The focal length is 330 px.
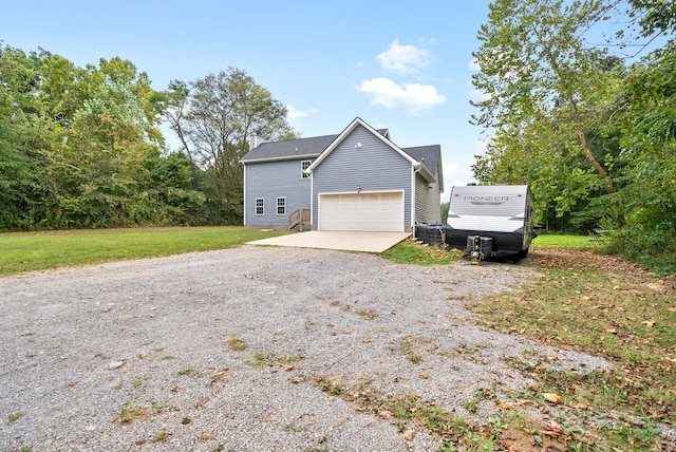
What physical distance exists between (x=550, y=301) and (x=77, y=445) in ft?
19.7

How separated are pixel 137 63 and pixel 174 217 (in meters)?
17.9

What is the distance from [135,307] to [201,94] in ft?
97.6

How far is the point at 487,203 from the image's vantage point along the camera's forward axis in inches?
370

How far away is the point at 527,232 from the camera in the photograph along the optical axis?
31.0ft

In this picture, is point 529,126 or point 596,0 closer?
point 596,0

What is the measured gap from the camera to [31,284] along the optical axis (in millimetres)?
5477

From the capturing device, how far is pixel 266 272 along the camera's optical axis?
6.82 m

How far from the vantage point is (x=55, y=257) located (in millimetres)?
7980

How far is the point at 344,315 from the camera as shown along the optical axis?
14.2ft

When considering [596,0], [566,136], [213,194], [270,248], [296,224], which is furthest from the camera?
[213,194]

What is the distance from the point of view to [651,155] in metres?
8.14

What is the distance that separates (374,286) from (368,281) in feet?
1.47

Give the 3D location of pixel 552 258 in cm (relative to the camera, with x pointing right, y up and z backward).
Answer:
(719, -108, -1094)

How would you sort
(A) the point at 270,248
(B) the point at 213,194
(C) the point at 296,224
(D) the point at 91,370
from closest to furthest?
(D) the point at 91,370 → (A) the point at 270,248 → (C) the point at 296,224 → (B) the point at 213,194

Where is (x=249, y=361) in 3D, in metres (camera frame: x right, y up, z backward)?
(-0.78, -1.20, -2.90)

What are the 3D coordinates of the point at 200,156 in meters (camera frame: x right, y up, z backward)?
(-12.70, 6.37, -30.12)

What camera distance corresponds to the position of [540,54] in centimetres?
979

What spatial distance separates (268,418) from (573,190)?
13.1 metres

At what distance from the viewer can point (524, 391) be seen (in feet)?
8.15

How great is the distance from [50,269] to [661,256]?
1498 centimetres

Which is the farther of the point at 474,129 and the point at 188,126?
the point at 188,126
